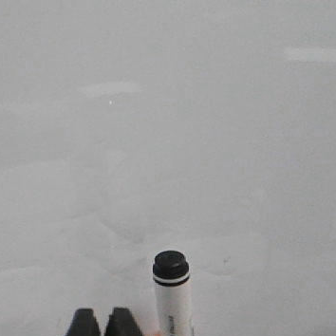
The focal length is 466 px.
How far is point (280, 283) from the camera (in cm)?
26.5
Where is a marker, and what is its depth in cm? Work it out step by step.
Position in the image: (173, 318)
Edge pixels: (159, 327), (192, 324)
Apparent span = sqrt((192 - 159)^2 + (327 - 324)^2) = 33 px
Physical span ≈ 1.5 cm
Depth = focal length * physical span / apparent span = 466 * 1.5 / 33 = 21.2 cm
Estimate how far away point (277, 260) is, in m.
0.257
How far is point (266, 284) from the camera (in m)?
0.260
